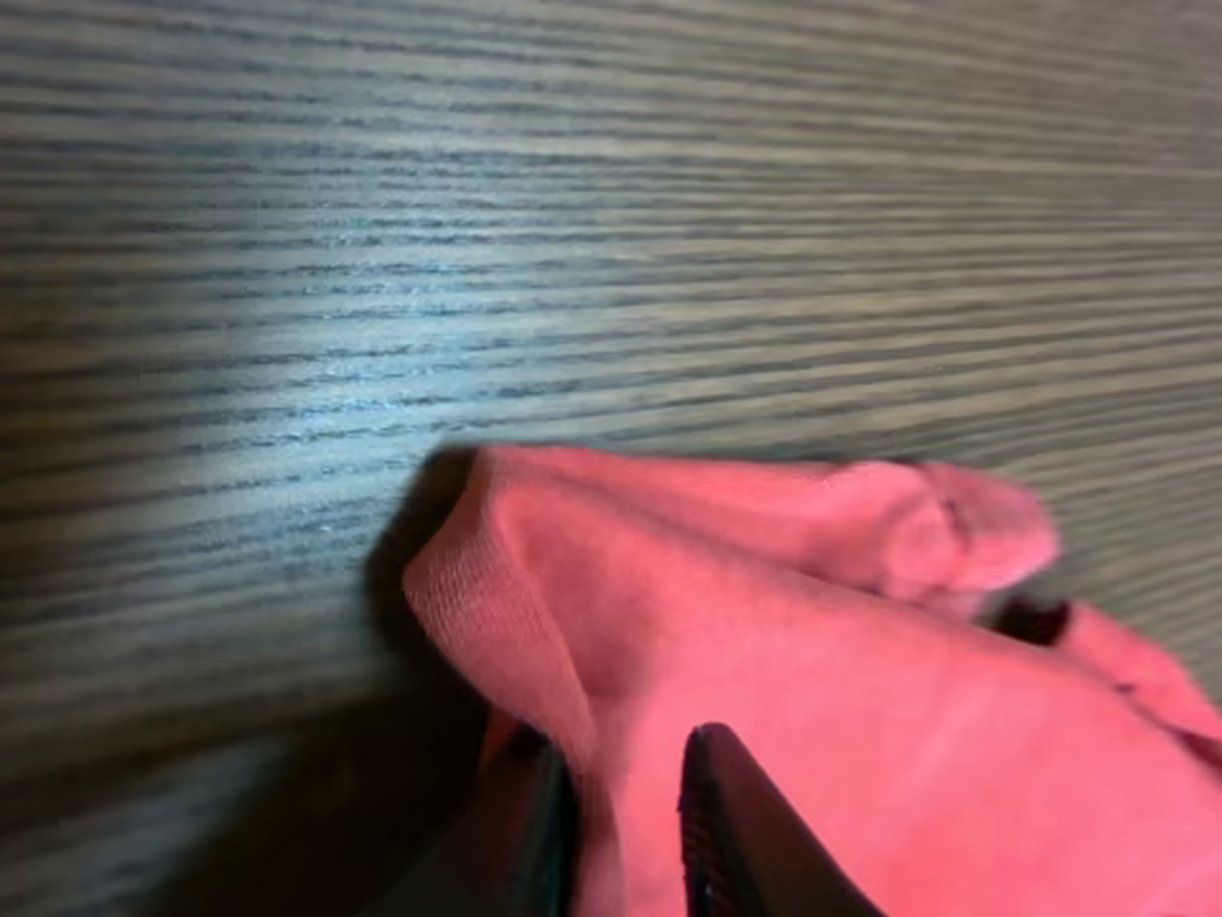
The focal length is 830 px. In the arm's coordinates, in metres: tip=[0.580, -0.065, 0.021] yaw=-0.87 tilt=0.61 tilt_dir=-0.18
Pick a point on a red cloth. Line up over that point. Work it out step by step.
Red cloth: pixel (836, 666)
Spot straight below the gripper: (582, 718)
Offset right in the image ≈ 0.039 m
Offset up in the image ≈ 0.003 m
Image right, in the arm's axes = (cos(yaw), sin(yaw)) = (cos(-0.87), sin(-0.87)) = (0.645, -0.764)
Image up, in the arm's axes = (-sin(yaw), cos(yaw)) = (0.764, 0.645)
Move = offset right * image right + offset up * image up = 0.039 * (0.645, -0.764) + 0.003 * (0.764, 0.645) = (0.027, -0.028) m
Goal = tip + move = (0.580, -0.065) + (0.027, -0.028) = (0.607, -0.093) m
Distance to move = sqrt(0.027^2 + (-0.028)^2) = 0.039 m
Lined up before the move (within 0.02 m)? 0.039 >= 0.02, so no
